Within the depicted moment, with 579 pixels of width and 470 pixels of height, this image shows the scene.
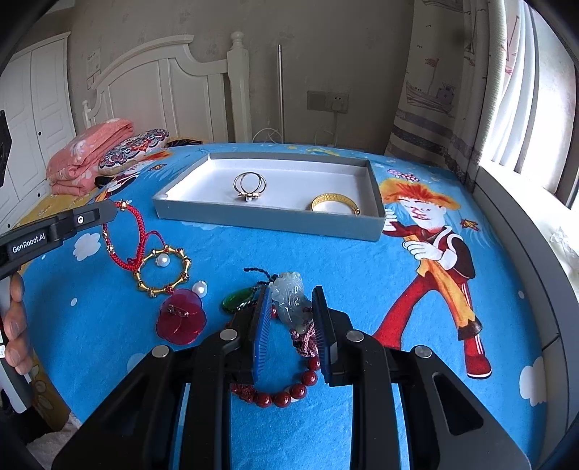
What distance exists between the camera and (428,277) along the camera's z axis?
0.637ft

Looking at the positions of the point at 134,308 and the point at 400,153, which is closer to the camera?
the point at 134,308

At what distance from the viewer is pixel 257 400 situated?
11.5cm

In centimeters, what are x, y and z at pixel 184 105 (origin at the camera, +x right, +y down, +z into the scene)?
(-54.4, -67.9, 89.1)

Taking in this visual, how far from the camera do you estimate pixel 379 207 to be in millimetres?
245

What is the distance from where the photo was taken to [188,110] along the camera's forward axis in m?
0.906

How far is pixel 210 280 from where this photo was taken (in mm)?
199

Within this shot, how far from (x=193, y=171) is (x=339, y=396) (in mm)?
368

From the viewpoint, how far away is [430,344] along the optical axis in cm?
14.1

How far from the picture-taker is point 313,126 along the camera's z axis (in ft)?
2.906

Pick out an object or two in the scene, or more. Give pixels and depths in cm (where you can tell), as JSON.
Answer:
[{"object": "dark red bead bracelet", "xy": [285, 394]}, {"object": "green pendant", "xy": [238, 299], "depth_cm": 18.1}, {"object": "gold bamboo-link bracelet", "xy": [165, 267]}, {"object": "red translucent flower brooch", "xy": [180, 319], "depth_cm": 14.4}, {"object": "pale jade pendant", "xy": [291, 298], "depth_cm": 11.6}]

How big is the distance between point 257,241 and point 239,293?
0.227ft

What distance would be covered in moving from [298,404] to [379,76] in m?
1.005

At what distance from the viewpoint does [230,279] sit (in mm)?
200

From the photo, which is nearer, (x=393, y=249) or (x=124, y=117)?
(x=393, y=249)

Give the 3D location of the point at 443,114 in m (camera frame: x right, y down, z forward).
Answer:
(0.430, -0.352, 0.445)

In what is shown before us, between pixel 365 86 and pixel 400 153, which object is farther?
pixel 365 86

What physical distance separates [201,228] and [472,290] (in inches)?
12.60
